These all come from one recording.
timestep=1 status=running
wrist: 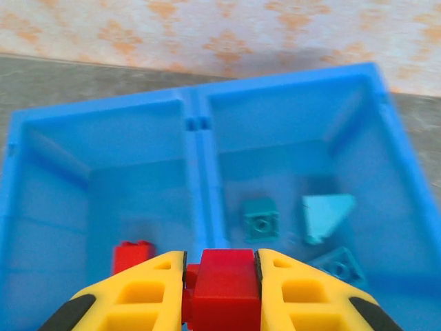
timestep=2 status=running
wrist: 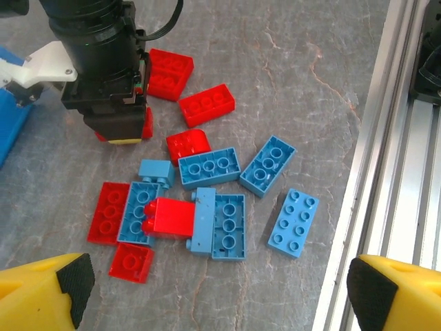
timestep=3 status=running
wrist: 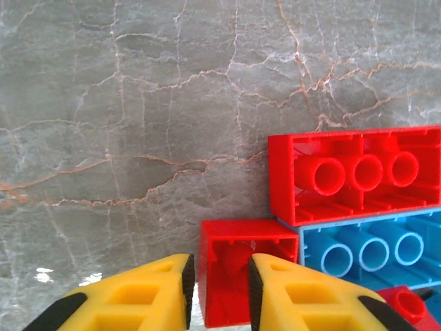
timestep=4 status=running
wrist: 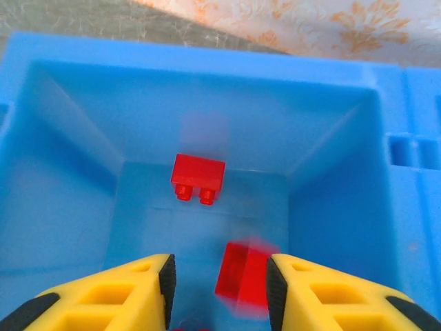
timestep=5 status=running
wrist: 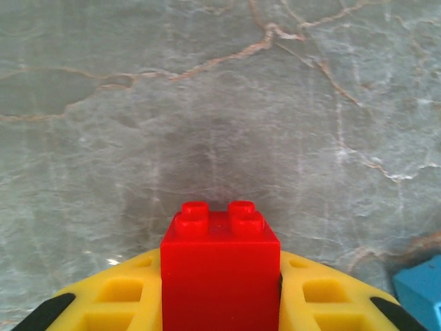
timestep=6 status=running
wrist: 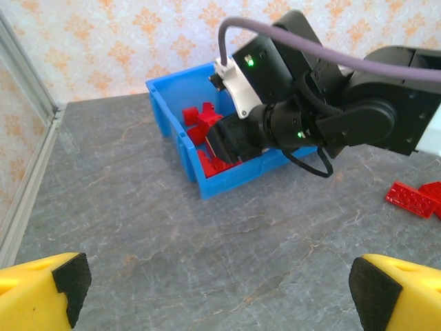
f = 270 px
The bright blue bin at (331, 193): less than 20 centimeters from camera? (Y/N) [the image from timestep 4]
Y

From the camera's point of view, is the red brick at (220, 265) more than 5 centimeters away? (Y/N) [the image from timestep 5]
Y

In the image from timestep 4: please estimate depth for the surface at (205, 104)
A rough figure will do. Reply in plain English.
It's about 12 centimeters away.

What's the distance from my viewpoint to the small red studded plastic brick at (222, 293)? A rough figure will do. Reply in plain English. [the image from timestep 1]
It's roughly 6 centimeters from the lens.

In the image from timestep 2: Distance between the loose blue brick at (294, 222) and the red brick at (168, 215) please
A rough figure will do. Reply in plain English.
Close to 12 centimeters.

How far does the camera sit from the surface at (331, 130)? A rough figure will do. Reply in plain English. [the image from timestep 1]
29 centimeters or so.

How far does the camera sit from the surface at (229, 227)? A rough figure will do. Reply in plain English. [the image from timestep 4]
It's roughly 19 centimeters from the lens.

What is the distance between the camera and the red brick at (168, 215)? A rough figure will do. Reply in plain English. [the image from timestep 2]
25 centimeters from the camera.

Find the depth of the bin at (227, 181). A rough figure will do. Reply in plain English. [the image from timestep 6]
Depth: 44 centimeters.

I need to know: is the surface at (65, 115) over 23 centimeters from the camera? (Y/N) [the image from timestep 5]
N

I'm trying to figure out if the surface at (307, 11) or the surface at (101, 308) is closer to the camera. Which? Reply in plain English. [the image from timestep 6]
The surface at (101, 308).

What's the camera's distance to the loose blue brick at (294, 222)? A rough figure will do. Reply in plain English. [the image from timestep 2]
I'd estimate 27 centimeters.

